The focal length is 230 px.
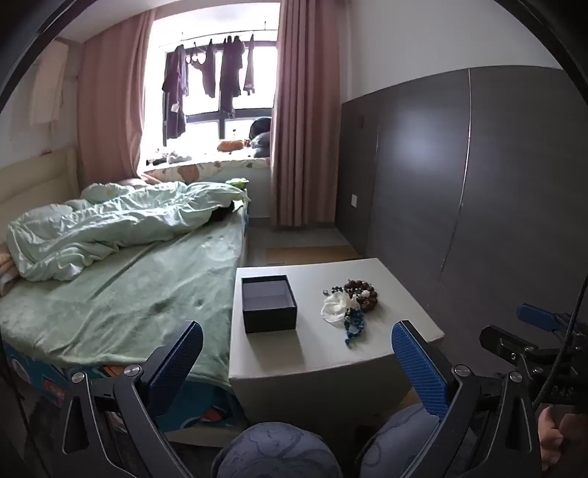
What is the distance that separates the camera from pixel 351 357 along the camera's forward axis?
0.361 m

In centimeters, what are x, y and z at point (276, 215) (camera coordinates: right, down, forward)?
(-17.1, -34.6, 192.7)

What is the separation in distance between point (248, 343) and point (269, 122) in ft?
6.598

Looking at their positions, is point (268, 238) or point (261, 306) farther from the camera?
point (268, 238)

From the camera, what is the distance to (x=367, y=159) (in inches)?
53.52

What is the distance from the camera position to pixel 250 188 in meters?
1.895

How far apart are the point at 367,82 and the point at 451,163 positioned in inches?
40.71

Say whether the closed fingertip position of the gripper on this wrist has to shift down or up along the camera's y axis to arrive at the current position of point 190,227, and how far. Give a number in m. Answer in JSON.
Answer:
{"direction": "up", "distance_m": 0.152}

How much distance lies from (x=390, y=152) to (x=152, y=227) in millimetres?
1219

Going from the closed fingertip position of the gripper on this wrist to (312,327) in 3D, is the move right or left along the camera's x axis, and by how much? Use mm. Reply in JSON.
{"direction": "right", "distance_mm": 33}

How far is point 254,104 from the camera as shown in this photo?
227.6cm

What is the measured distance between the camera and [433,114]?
2.252ft

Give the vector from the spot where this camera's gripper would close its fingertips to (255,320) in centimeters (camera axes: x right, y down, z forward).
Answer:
(-7.4, 8.4, 26.9)

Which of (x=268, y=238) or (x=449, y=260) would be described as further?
(x=268, y=238)

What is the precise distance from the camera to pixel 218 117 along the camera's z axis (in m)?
2.277

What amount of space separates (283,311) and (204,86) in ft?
7.853

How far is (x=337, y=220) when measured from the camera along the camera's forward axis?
2.032 metres

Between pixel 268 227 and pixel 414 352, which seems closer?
pixel 414 352

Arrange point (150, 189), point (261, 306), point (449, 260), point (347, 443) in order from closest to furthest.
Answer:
point (261, 306), point (347, 443), point (449, 260), point (150, 189)

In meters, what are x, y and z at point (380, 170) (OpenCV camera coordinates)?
(0.505, -0.511, 1.214)

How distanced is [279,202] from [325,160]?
0.532m

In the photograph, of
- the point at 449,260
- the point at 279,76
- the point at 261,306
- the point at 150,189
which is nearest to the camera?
the point at 261,306

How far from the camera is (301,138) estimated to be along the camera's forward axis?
5.316ft

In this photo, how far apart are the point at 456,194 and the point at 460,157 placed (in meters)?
0.145

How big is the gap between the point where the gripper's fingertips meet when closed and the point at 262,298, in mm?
326

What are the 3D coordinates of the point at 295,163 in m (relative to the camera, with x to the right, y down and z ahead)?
(-0.006, -0.744, 1.720)

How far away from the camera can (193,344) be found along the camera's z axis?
0.100m
